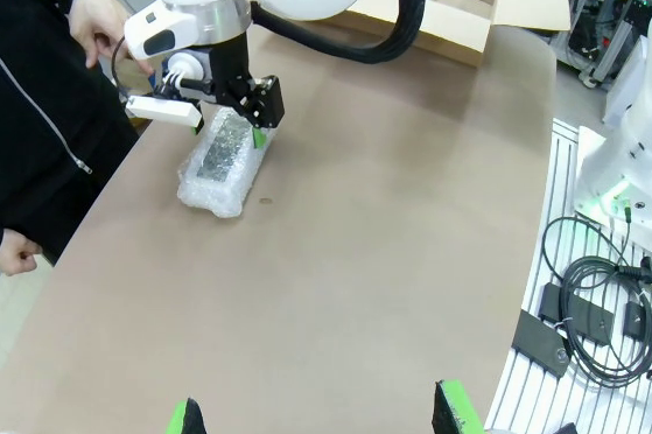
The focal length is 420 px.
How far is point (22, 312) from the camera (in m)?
1.483
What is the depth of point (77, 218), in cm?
71.5
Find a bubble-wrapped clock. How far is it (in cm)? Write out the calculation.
Location: (221, 166)
Edge pixels: (192, 150), (254, 177)
Span in pixels = √((254 − 192)² + (177 − 150)²) = 68 px
Physical span ≈ 9.0 cm
Depth = focal length × physical span / span in pixels = 420 × 9.0 / 68 = 55.6 cm
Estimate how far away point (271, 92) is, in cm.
43.7
